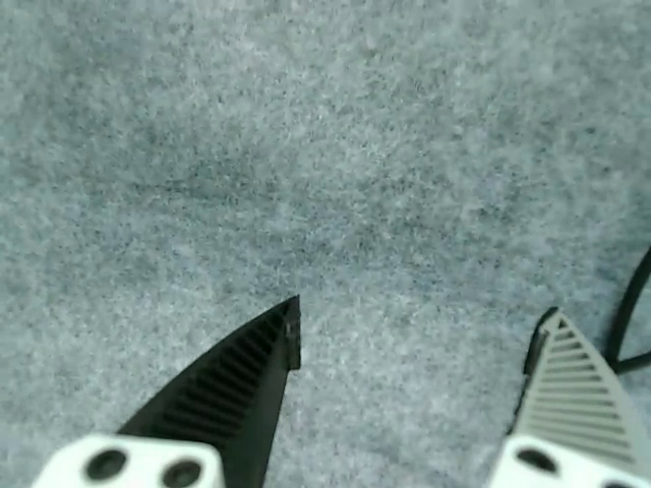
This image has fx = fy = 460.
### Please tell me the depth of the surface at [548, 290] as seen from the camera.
The surface at [548, 290] lies at roughly 12.9 cm from the camera.

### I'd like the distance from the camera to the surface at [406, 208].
Seen from the camera, the surface at [406, 208] lies at a depth of 13.0 cm.

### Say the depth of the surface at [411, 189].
The surface at [411, 189] is at a depth of 13.0 cm.

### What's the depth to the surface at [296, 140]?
In camera coordinates, the surface at [296, 140] has a depth of 13.1 cm.

